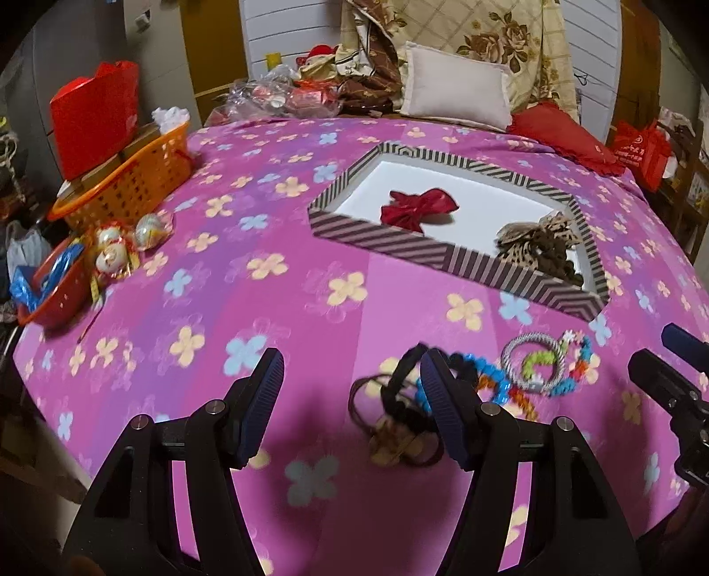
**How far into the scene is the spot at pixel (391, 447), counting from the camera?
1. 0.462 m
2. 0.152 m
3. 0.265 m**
2. 0.152 m

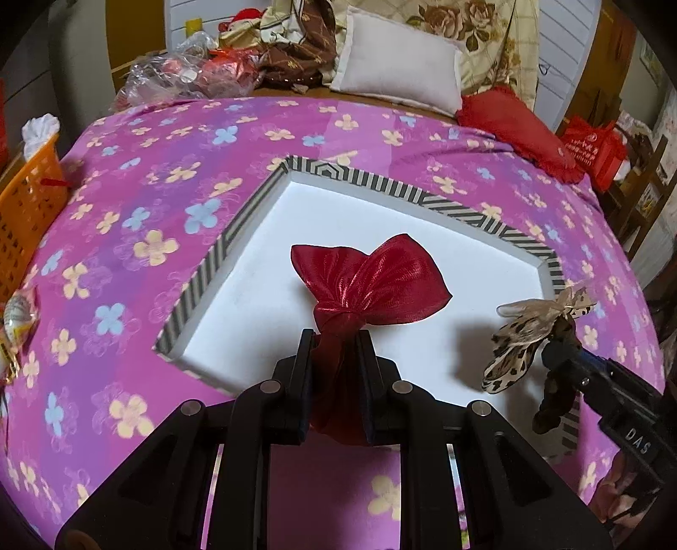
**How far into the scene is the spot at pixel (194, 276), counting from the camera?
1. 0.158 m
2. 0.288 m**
1. 0.158 m

